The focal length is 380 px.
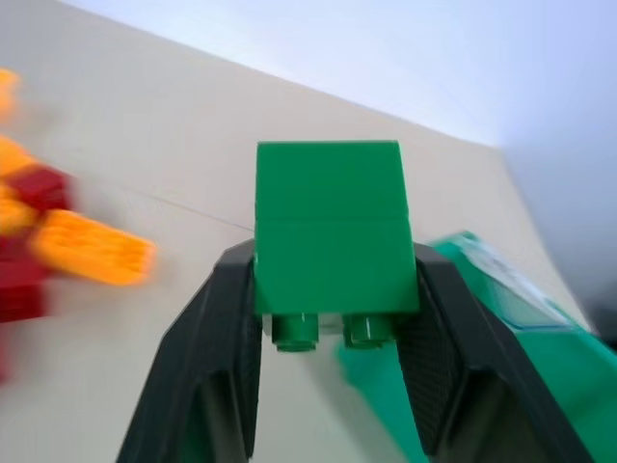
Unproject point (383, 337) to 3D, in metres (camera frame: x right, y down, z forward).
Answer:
(0.016, 0.021, 0.076)

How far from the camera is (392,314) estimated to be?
7.5 cm

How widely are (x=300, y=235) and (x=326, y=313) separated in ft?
0.05

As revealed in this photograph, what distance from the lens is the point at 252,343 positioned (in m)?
0.07

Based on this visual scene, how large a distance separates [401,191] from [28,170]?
0.852 feet

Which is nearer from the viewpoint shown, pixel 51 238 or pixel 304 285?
pixel 304 285

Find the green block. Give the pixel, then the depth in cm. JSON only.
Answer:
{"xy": [333, 232], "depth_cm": 7.8}

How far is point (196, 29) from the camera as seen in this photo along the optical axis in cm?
52.2

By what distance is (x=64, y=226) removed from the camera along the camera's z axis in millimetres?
234

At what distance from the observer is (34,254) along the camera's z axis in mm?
217

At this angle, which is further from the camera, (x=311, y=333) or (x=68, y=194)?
(x=68, y=194)

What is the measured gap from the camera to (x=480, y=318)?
0.206 ft

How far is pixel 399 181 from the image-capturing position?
8.3 cm

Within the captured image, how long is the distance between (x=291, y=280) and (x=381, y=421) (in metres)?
0.21

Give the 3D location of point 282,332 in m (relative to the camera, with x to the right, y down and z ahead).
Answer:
(-0.004, 0.020, 0.075)

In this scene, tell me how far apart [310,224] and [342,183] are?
0.037 feet

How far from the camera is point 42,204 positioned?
0.24 metres

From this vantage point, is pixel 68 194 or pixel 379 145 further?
pixel 68 194

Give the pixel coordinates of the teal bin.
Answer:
(567,372)
